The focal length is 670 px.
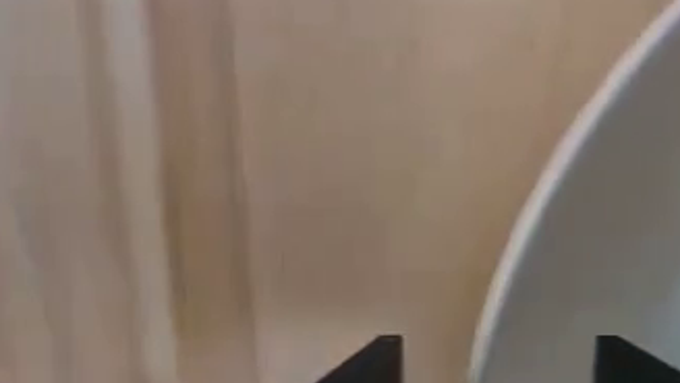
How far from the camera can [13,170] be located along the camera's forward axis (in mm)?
120

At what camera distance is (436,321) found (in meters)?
0.131

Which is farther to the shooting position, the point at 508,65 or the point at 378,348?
the point at 508,65

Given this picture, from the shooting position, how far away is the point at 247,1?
0.118m

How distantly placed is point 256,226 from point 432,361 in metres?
0.044

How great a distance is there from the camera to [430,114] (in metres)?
0.124

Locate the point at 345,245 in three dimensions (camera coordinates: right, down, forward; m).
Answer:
(0.001, 0.010, 0.127)

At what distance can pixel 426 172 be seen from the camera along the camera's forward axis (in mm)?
126

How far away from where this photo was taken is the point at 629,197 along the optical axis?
10.5 cm

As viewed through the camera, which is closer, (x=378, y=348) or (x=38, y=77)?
(x=378, y=348)

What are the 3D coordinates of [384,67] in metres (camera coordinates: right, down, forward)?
(0.008, -0.022, 0.122)

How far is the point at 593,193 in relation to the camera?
0.340ft

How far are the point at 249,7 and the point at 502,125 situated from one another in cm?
4.9

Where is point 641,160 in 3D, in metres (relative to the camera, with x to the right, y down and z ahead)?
(0.049, -0.005, 0.104)

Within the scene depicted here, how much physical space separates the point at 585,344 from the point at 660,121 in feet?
0.131

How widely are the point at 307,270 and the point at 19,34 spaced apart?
0.196ft

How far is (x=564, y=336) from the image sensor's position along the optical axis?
10.9 cm

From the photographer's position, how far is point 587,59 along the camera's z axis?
124 millimetres

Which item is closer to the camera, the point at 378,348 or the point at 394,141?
the point at 378,348

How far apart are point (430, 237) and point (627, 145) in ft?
0.136
